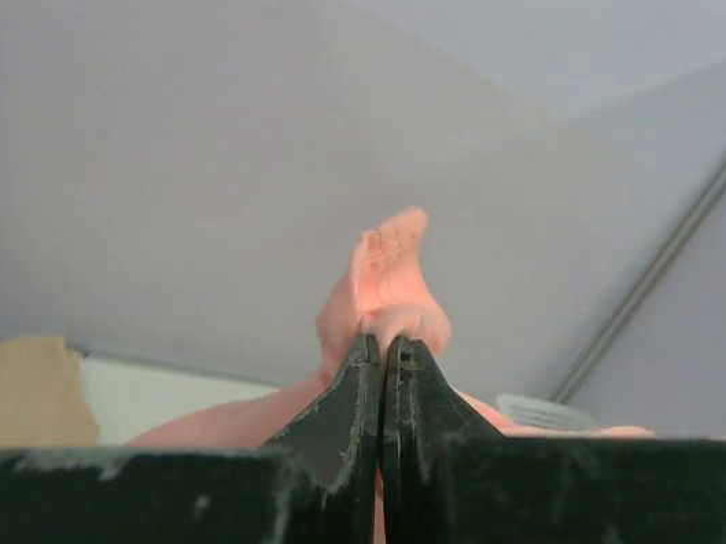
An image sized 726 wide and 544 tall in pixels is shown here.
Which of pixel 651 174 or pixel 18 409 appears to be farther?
pixel 651 174

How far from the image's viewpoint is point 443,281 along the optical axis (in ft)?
3.290

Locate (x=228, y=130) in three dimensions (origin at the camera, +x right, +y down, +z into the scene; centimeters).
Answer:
(-17.2, -18.3, 77.7)

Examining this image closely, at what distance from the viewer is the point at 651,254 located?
1.099 metres

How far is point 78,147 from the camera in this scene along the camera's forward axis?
29.19 inches

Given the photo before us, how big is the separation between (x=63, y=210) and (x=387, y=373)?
30.38 inches

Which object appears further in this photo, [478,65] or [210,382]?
[210,382]

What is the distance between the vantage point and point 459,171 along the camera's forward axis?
899mm

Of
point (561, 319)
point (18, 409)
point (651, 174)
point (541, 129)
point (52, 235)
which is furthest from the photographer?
point (561, 319)

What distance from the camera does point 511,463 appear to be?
32 millimetres

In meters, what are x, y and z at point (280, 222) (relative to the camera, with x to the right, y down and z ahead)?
(-0.117, -0.071, 0.865)

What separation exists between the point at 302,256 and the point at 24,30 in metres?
0.438

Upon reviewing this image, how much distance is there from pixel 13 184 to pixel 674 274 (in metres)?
1.073

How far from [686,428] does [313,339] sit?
660mm

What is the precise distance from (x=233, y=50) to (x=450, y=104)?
0.303 metres

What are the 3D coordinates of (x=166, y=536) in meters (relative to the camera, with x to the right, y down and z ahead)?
(-0.010, 0.013, 0.031)

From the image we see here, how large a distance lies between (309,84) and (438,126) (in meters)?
0.197

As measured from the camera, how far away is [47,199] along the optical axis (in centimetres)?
76.4

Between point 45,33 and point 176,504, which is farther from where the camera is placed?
point 45,33

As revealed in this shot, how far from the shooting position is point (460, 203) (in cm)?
93.0

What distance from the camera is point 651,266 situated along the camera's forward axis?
1105 millimetres

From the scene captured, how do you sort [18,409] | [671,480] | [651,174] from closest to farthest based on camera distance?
[671,480] → [18,409] → [651,174]

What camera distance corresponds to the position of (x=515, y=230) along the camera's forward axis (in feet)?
3.239
